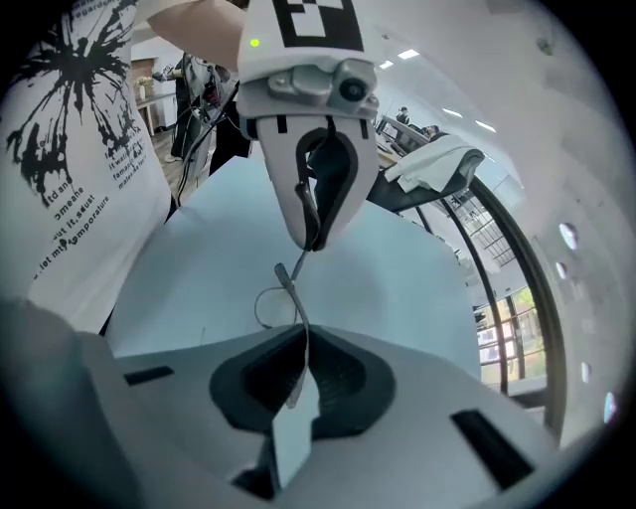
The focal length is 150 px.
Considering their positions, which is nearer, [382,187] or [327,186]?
[327,186]

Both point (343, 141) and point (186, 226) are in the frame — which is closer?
point (343, 141)

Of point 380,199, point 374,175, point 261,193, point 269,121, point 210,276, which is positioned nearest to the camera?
point 269,121

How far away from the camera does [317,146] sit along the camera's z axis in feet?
0.408

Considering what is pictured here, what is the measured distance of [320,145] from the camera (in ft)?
0.407

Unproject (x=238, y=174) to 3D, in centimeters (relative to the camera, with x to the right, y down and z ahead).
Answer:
(-16.4, -18.0, 30.1)

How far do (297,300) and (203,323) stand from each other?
0.128 metres

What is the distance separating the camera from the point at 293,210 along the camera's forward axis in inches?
4.63

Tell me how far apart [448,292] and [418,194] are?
1.432 ft

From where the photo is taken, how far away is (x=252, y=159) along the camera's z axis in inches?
13.55

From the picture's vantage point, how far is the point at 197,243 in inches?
7.86

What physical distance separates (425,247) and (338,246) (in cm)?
32.0

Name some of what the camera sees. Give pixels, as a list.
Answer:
- glasses (288,283)

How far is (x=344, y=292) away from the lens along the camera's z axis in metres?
0.235

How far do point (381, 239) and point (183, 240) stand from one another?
0.393 m

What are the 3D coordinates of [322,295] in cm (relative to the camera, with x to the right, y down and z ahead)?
(1.8, 6.5, 22.2)

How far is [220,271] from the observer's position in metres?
0.192

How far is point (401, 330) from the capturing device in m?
0.229
